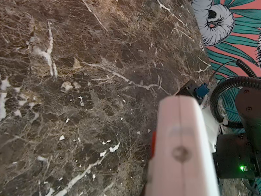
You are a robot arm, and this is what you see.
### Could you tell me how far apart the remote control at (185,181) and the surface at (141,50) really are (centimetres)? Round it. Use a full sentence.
The vector from the remote control at (185,181) to the surface at (141,50) has a length of 41 centimetres.

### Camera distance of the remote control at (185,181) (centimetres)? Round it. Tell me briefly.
The depth of the remote control at (185,181) is 6 centimetres.

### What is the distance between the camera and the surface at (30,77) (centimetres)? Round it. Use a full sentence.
The camera is separated from the surface at (30,77) by 27 centimetres.

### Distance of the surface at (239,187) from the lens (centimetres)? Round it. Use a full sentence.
Looking through the camera, the surface at (239,187) is about 63 centimetres away.

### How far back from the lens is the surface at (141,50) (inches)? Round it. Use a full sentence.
Seen from the camera, the surface at (141,50) lies at a depth of 18 inches.

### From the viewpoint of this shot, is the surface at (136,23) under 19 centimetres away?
No.

